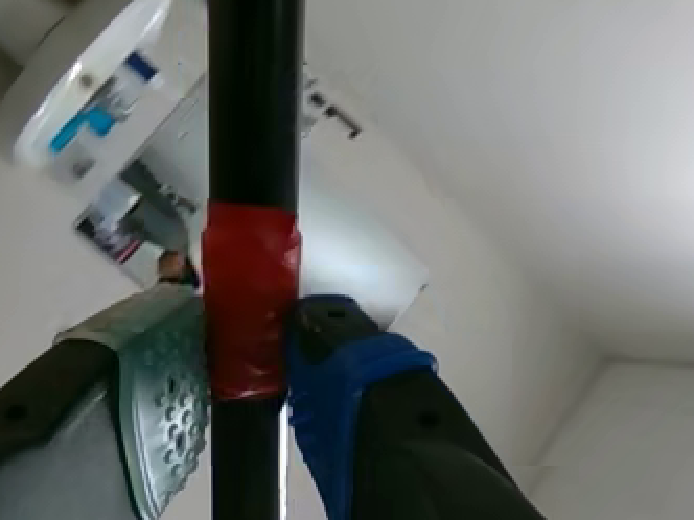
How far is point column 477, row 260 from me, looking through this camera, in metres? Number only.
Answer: 2.811
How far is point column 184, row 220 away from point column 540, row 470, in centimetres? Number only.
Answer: 148.1
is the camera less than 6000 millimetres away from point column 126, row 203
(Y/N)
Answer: Y
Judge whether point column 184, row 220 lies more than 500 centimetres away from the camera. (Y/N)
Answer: N
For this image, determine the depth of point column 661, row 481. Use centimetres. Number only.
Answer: 234.8
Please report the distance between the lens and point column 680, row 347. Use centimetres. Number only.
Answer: 254.9
